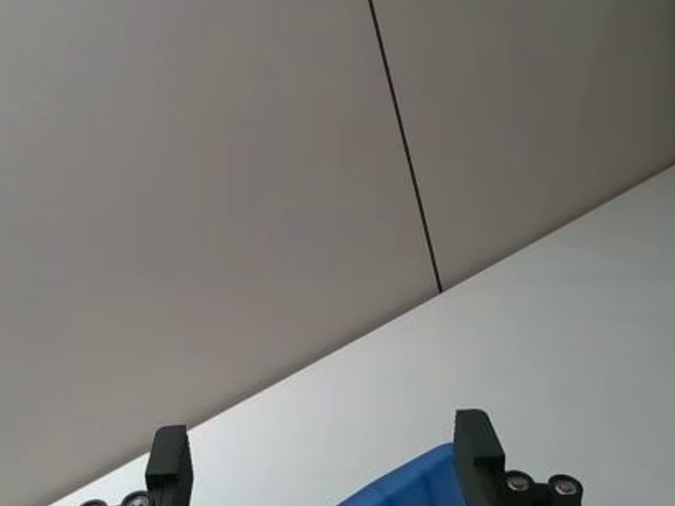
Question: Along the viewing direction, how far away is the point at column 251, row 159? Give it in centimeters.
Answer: Around 54.0 centimetres.

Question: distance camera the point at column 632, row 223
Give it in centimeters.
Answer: Around 69.9 centimetres.

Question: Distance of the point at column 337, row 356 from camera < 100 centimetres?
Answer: Yes.

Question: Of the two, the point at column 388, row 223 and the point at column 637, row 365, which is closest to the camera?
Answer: The point at column 637, row 365.

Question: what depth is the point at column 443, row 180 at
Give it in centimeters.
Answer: Around 64.7 centimetres.

